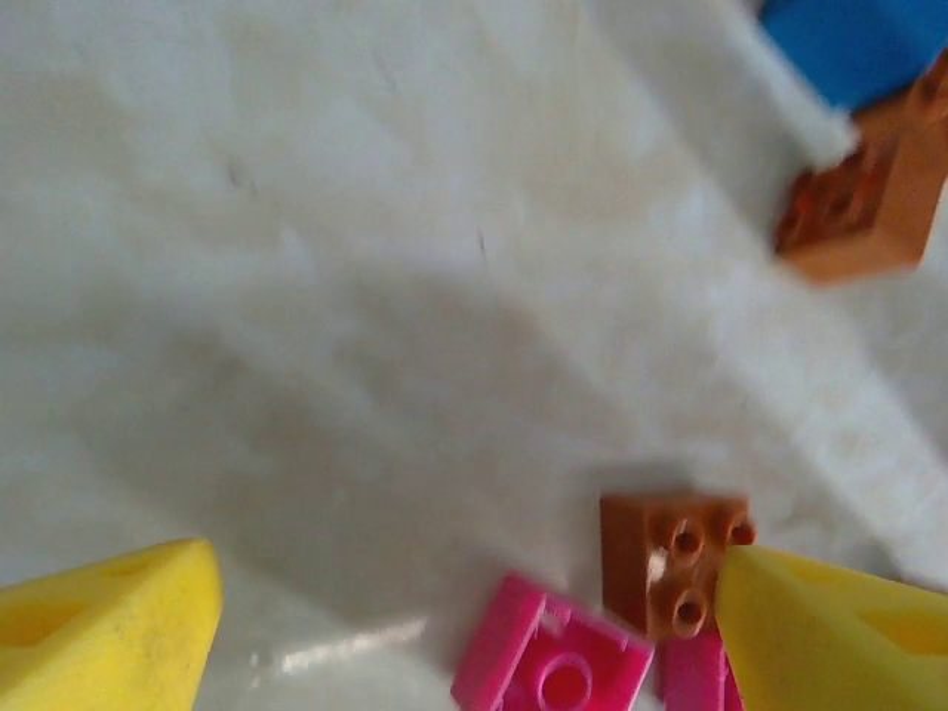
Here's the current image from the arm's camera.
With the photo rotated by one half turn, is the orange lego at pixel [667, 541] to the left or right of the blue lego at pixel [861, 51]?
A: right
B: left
A
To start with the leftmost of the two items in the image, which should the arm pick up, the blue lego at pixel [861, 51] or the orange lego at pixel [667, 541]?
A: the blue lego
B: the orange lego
B
